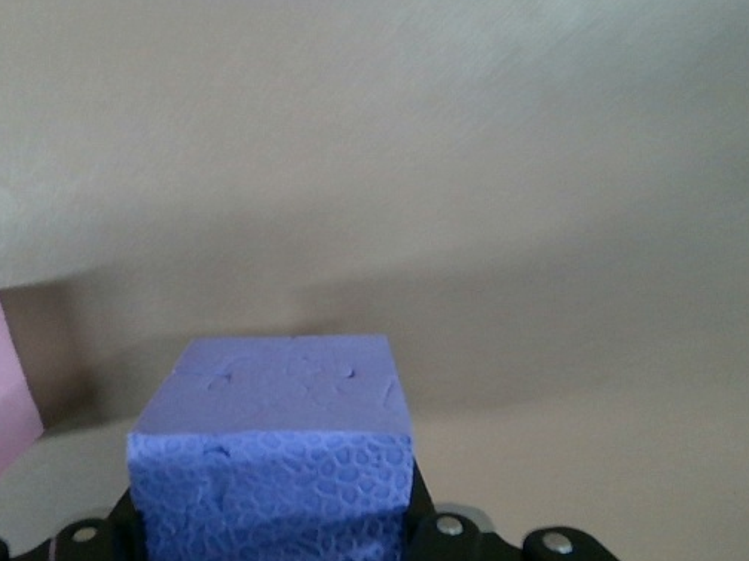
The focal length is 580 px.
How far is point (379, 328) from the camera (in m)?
0.23
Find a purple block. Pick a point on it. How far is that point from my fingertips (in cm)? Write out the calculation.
Where the fingertips would meet: at (283, 468), depth ≈ 16.4 cm
Purple block: at (269, 453), depth ≈ 11.9 cm
Forward = object depth − fingertip depth = 11.9 − 16.4 = -4.5 cm
Right of the fingertips ≈ 0.0 cm
Down from the fingertips ≈ -1.9 cm
Total distance = √(forward² + right² + down²) = √((-4.5)² + 0.0² + (-1.9)²) = 4.9 cm
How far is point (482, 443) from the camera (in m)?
0.24
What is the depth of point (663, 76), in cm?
20.6
